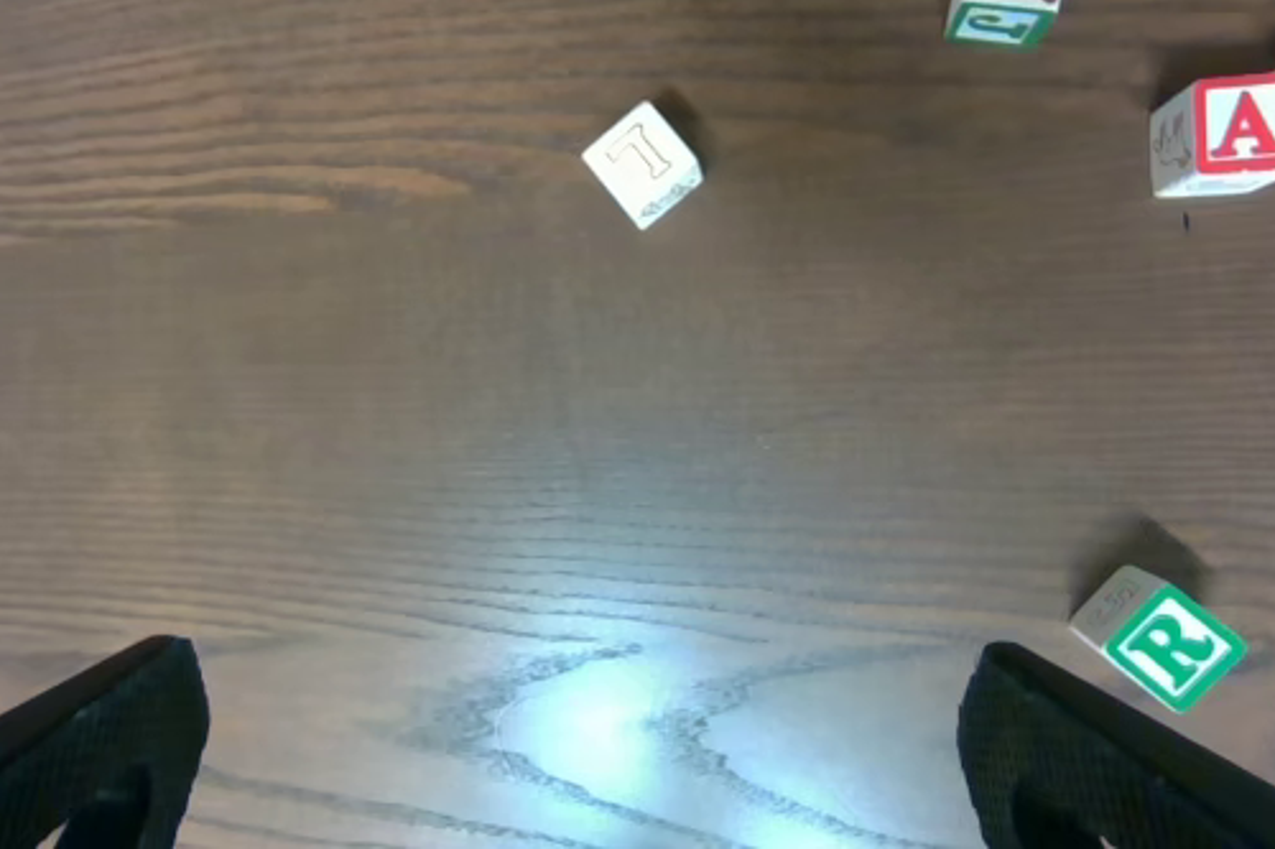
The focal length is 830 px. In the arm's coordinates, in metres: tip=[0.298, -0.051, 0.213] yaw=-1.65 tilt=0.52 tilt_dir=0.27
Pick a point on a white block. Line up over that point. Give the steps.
White block: at (1227, 131)
Spot straight below the gripper: (687, 497)
Offset right in the picture ≈ 0.165 m
Offset up in the picture ≈ 0.118 m
Picture right, in the arm's axes = (cos(yaw), sin(yaw)) = (cos(-1.65), sin(-1.65)) = (-0.079, -0.997)
Picture up, in the arm's axes = (-sin(yaw), cos(yaw)) = (0.997, -0.079)
Move = offset right × picture right + offset up × picture up = 0.165 × (-0.079, -0.997) + 0.118 × (0.997, -0.079) = (0.105, -0.174) m
Target = tip + move = (0.298, -0.051) + (0.105, -0.174) = (0.403, -0.225) m
Length of the move = √(0.105² + (-0.174)²) = 0.203 m
Lined up already (within 0.02 m)? 0.203 ≥ 0.02, so no
